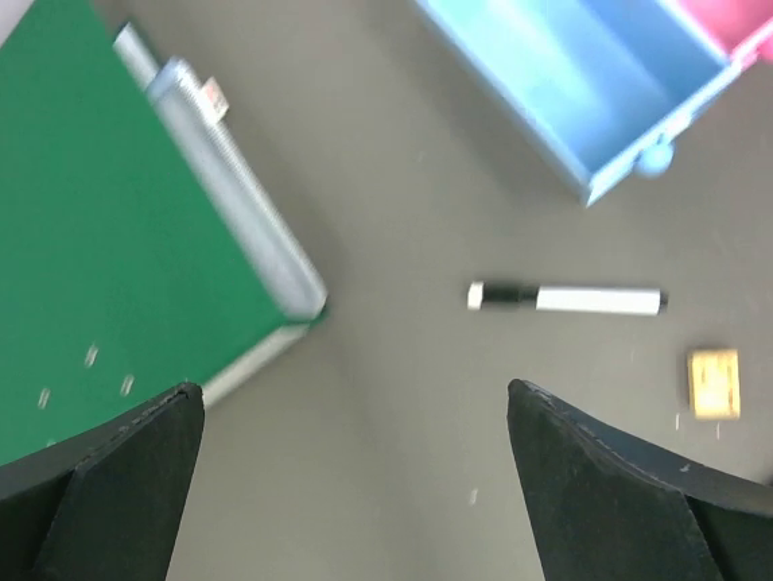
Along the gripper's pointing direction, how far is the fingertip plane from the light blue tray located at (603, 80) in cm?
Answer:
Around 22.7 cm forward.
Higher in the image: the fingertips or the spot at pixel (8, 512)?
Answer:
In the image, the fingertips appear higher than the spot at pixel (8, 512).
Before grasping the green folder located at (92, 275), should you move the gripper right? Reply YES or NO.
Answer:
NO
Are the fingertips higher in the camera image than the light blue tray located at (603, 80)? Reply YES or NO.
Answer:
NO.
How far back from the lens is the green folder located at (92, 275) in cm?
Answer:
34.0 cm from the camera.
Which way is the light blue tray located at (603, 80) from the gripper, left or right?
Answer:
I'm going with right.
